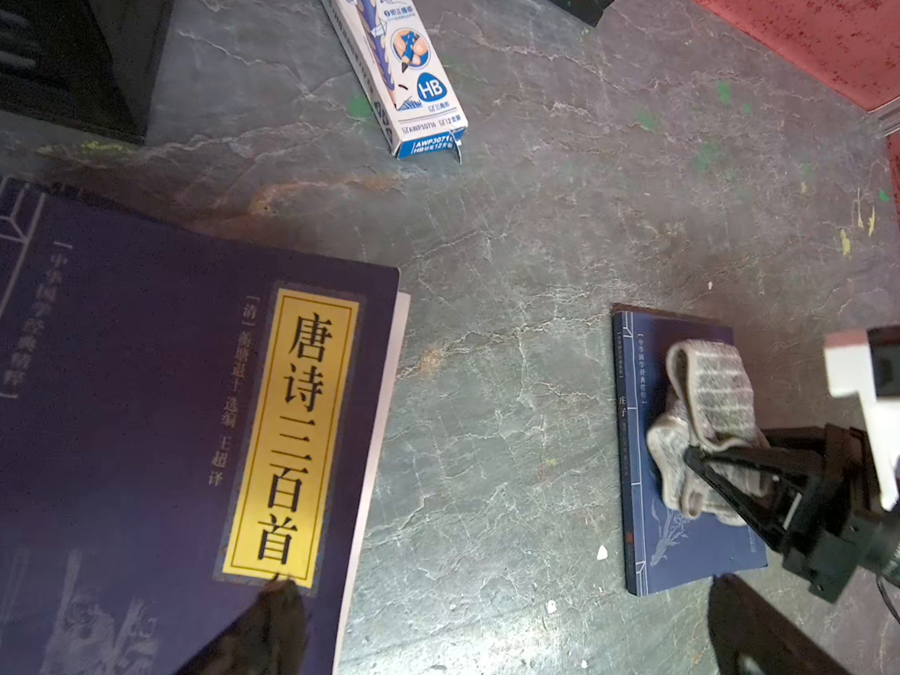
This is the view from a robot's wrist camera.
Find the distance between the cloth at <709, 419> and the camera.
about 28.9 cm
What's the yellow title label at <277, 523>'s width?
about 3.0 cm
Give the depth of the larger dark blue book at <159, 373> relative to the camera.
about 13.8 cm
